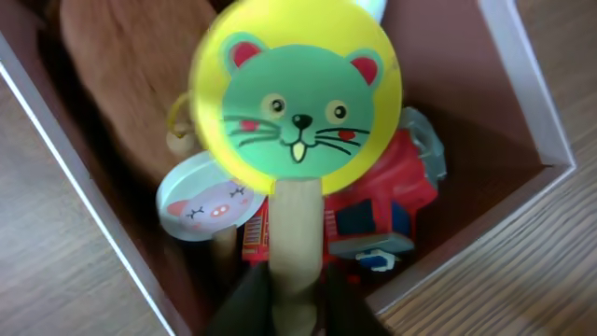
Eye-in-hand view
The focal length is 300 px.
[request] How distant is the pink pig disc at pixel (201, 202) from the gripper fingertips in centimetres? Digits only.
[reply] 5.7
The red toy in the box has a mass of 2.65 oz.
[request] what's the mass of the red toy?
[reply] 2.65 oz
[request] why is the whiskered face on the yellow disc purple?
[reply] it's not purple, it's green
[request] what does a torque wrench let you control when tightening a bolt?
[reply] the tightening torque applied
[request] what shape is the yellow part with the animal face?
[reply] round, flat disc
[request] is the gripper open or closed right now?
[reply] It looks closed on the handle at the bottom of the view.
